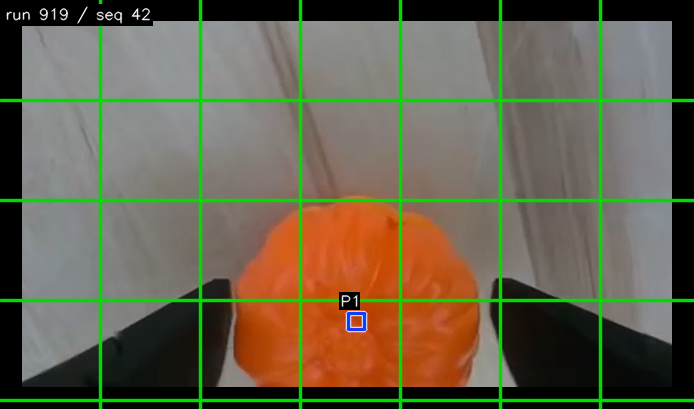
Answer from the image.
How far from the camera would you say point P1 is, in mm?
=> 80
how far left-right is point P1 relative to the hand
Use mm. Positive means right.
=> -4
